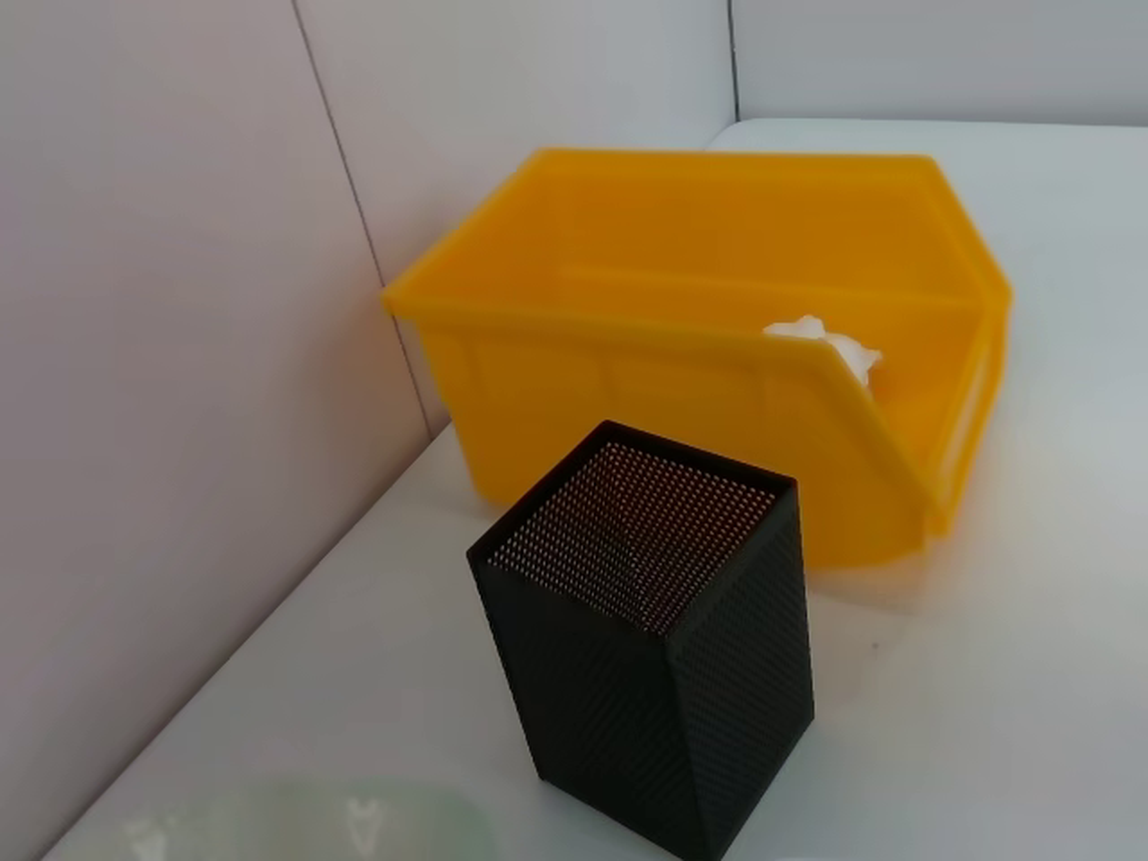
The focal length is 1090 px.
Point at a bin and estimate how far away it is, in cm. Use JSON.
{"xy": [612, 287], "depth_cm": 53.2}
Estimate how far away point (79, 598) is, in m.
0.40
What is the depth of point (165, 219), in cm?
40.3
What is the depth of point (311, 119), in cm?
45.6
